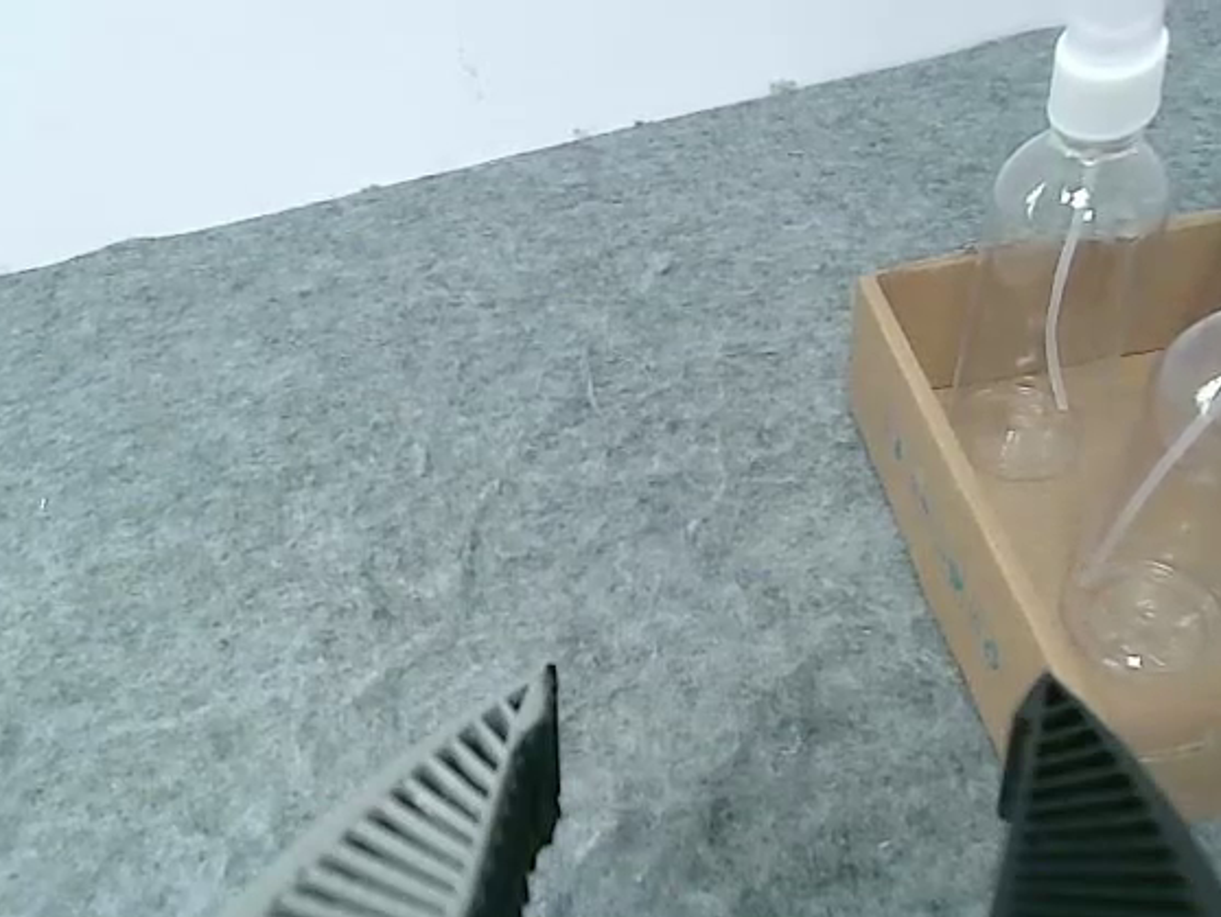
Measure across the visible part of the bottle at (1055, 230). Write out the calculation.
Real size ≈ 4.0 cm
Edge pixels: (991, 210), (1143, 258)
Size in pixels = sqrt((1143 - 991)^2 + (258 - 210)^2) = 159 px
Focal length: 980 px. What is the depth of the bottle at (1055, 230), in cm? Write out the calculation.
Distance from the camera = focal length * real size / size in pixels = 980 * 4.0 / 159 = 24.7 cm
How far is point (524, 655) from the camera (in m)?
0.277
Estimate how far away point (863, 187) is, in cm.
42.4
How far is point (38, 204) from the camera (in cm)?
43.3
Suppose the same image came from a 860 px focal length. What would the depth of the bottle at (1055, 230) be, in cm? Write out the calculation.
Distance from the camera = focal length * real size / size in pixels = 860 * 4.0 / 159 = 21.6 cm
